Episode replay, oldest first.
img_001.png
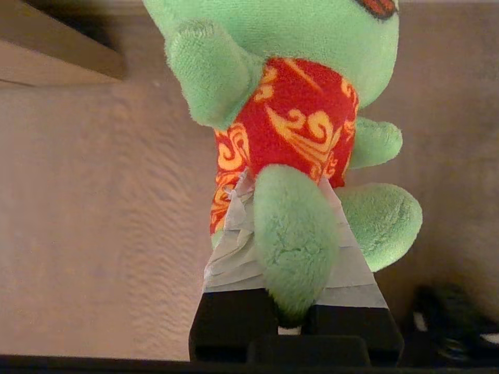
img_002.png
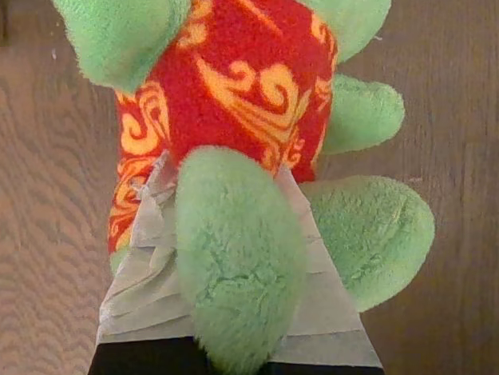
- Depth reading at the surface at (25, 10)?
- approximately 557 mm
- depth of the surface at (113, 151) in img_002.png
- approximately 575 mm
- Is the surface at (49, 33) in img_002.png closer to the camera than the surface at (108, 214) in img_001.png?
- yes
